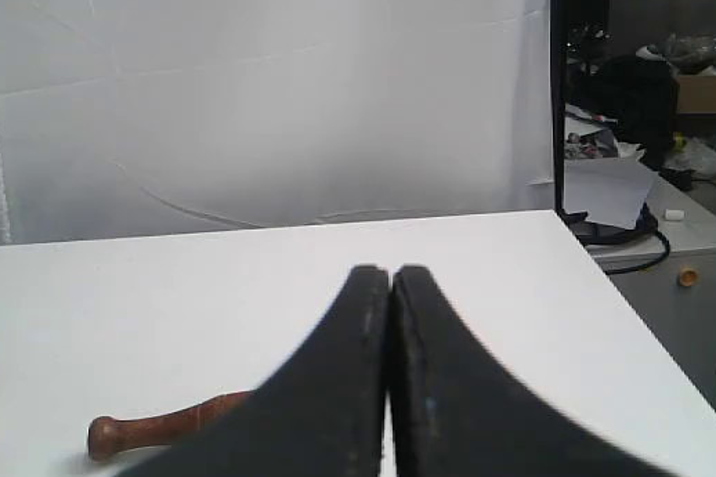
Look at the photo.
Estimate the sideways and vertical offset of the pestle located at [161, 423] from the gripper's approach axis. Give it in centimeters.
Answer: Left 13.1 centimeters and down 22.0 centimeters.
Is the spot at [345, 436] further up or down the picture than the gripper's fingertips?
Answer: Down.
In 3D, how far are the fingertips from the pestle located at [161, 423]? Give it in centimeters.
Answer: 34.6 centimeters.
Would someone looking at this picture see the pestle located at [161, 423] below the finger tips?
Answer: Yes.
